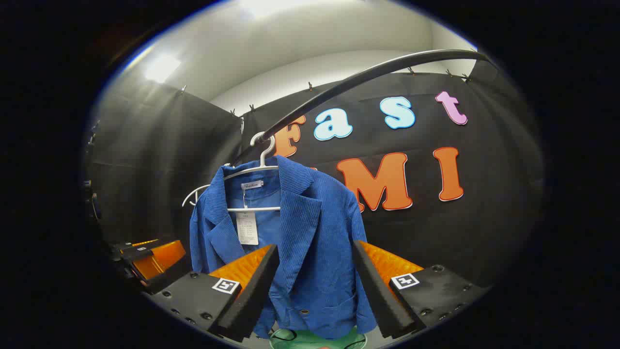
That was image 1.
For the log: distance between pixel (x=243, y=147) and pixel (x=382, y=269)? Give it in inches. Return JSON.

{"value_in": 50.5}

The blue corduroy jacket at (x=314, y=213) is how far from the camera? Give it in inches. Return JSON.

{"value_in": 11.4}

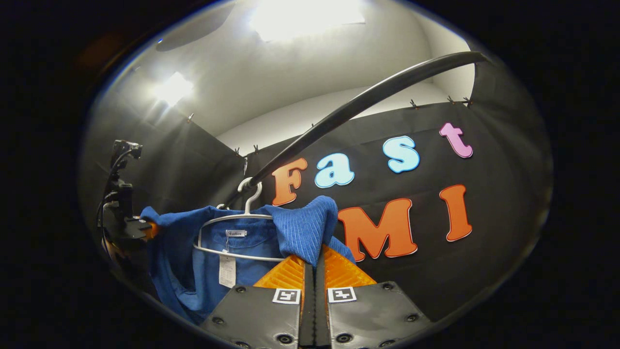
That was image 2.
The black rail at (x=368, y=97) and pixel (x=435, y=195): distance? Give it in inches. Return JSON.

{"value_in": 29.4}

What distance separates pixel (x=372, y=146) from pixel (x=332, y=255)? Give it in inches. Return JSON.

{"value_in": 34.8}

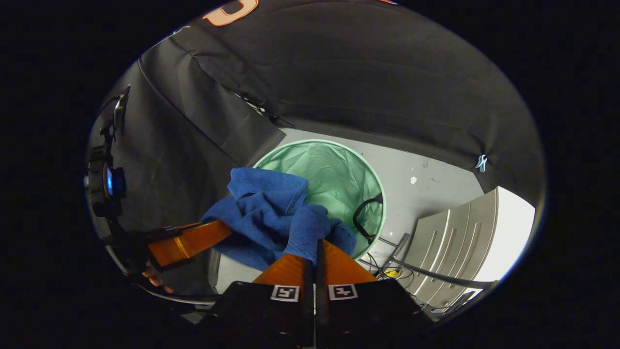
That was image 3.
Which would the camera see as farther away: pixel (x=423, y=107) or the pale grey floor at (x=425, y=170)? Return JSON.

{"value": "pale grey floor at (x=425, y=170)"}

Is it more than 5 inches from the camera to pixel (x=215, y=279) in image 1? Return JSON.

{"value": false}

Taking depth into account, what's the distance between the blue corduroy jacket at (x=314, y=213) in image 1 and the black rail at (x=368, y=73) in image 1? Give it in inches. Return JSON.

{"value_in": 11.0}

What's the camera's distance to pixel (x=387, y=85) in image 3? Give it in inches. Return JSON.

{"value_in": 20.5}

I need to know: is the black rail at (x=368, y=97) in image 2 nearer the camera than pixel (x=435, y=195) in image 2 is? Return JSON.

{"value": true}

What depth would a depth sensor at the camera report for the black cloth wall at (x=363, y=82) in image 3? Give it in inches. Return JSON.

{"value_in": 21.8}

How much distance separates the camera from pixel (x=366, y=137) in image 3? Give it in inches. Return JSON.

{"value_in": 38.6}

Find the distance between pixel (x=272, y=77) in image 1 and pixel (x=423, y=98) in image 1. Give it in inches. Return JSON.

{"value_in": 64.6}

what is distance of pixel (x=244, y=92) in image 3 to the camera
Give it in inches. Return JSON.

{"value_in": 30.6}

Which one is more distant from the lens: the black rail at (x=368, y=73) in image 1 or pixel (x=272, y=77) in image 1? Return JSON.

{"value": "pixel (x=272, y=77) in image 1"}

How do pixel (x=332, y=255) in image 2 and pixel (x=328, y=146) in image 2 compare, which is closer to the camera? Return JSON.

{"value": "pixel (x=332, y=255) in image 2"}

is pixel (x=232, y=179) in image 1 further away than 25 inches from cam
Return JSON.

{"value": false}

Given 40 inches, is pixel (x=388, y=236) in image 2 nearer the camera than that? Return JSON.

{"value": true}

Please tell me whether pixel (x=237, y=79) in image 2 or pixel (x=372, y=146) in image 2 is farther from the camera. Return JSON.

{"value": "pixel (x=237, y=79) in image 2"}

